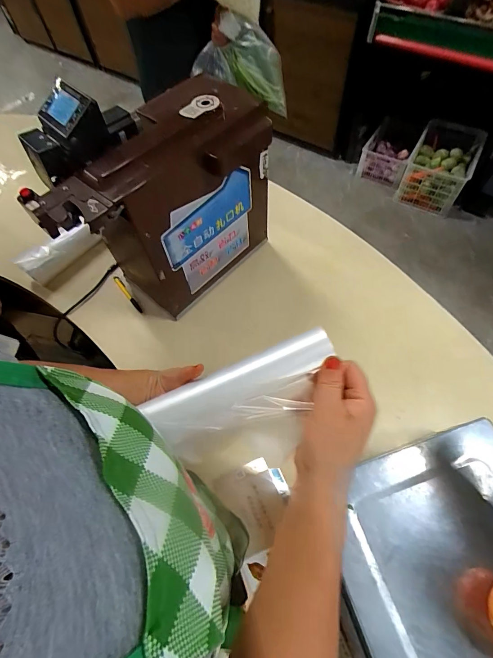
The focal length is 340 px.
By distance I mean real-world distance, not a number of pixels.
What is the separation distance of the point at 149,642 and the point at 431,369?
662 mm

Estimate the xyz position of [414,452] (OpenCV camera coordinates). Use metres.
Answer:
(0.240, 0.177, 0.479)

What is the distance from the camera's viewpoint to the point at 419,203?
171.6cm

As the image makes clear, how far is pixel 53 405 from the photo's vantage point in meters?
0.255

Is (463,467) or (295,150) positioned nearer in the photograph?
(463,467)

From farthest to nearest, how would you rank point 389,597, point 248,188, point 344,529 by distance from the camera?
1. point 248,188
2. point 389,597
3. point 344,529

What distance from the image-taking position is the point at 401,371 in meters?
0.699

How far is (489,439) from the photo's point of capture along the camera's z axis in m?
0.477

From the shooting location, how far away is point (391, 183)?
1781mm

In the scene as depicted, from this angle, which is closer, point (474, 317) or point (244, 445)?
point (244, 445)

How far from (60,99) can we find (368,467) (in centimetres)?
71.2

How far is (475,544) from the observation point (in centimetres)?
42.5

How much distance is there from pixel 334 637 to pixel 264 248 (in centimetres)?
74.7

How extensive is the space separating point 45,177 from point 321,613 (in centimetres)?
68.5

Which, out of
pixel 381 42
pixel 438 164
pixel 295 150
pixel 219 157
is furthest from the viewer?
pixel 295 150

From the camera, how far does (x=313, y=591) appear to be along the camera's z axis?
11.03 inches

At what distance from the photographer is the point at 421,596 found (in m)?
0.403

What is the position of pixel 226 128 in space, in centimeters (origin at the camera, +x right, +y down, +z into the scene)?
(-3.3, -32.3, 54.2)

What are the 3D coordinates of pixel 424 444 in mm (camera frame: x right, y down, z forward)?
(258, 167, 485)

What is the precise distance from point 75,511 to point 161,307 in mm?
612

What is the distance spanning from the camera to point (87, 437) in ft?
0.834

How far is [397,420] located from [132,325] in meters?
0.603

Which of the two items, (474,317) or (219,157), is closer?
(219,157)
